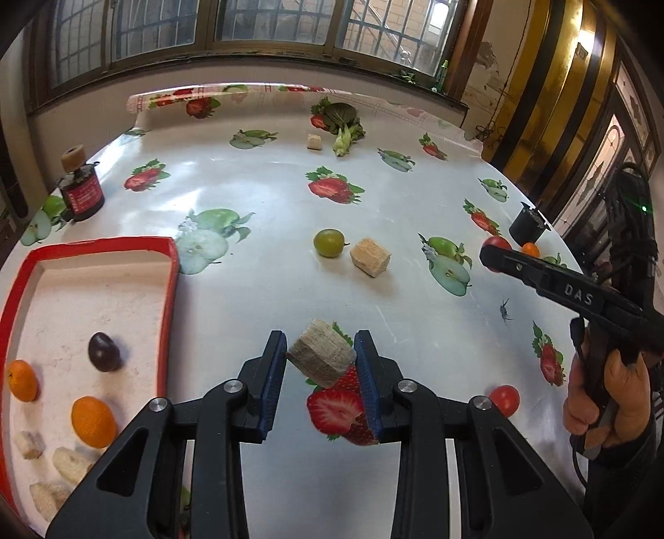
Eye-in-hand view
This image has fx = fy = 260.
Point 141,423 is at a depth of 5.4 cm.
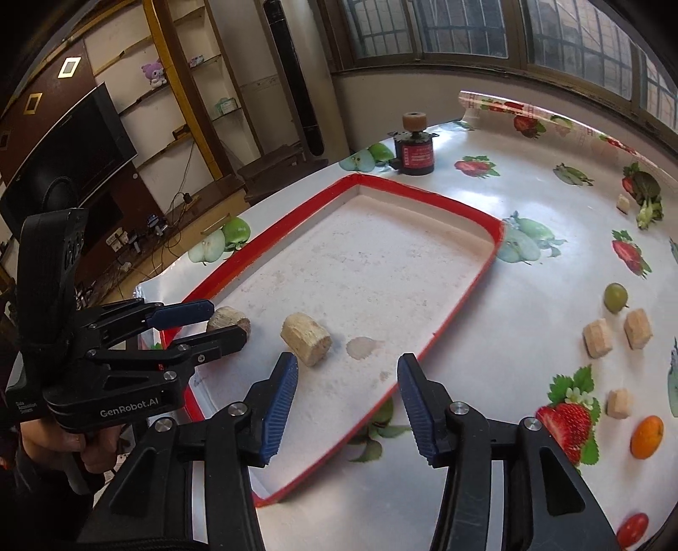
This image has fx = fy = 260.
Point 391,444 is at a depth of 14.4 cm.
